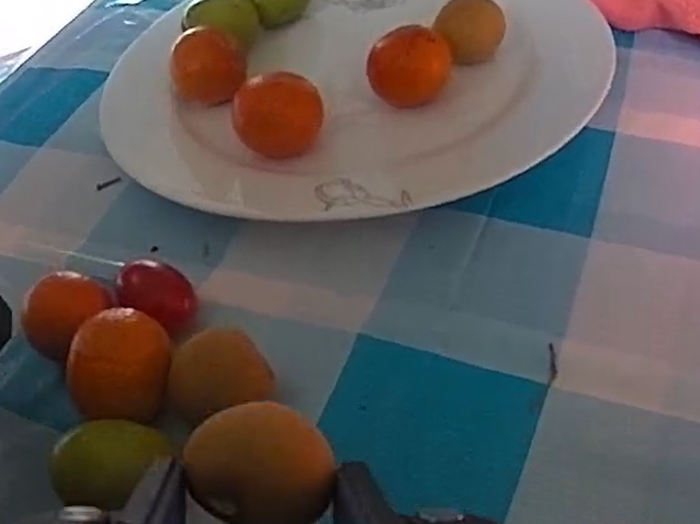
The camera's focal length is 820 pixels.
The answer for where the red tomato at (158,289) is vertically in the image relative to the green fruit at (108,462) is up.
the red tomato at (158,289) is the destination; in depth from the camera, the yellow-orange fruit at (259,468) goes farther
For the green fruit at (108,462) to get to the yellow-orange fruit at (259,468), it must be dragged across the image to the right.
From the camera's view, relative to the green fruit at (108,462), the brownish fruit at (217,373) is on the right.
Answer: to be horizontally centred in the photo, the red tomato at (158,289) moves right.
